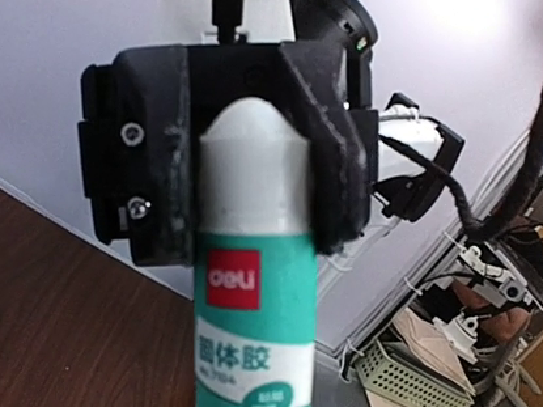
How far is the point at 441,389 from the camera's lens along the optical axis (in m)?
0.789

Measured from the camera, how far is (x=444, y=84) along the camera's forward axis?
2.177ft

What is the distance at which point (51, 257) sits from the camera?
0.596 m

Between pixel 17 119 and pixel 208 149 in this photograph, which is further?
pixel 17 119

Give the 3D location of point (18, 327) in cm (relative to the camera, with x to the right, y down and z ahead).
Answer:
(-30.1, 14.5, 45.1)

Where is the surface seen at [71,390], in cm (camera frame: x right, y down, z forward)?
(-22.4, 20.8, 42.8)

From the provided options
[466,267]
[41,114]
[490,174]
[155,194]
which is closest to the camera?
[155,194]

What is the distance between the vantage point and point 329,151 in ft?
0.235

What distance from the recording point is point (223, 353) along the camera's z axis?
7.3 cm

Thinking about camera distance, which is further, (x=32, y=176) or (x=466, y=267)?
(x=466, y=267)

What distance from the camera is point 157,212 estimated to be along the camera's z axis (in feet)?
0.229

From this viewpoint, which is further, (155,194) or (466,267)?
(466,267)

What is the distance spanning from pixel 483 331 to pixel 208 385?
4.810 feet

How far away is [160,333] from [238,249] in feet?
1.939

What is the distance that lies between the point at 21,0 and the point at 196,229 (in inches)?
29.03

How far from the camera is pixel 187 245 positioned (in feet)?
0.232

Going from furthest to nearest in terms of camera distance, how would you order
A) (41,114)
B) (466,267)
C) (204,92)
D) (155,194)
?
1. (466,267)
2. (41,114)
3. (204,92)
4. (155,194)

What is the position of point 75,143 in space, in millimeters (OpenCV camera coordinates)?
(-323, -104, 678)

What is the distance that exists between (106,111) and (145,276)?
612mm

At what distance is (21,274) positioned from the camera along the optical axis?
0.524 m

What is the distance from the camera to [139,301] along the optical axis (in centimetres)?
63.8

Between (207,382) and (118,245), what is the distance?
0.689m

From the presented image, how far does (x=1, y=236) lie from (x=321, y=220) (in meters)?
0.633
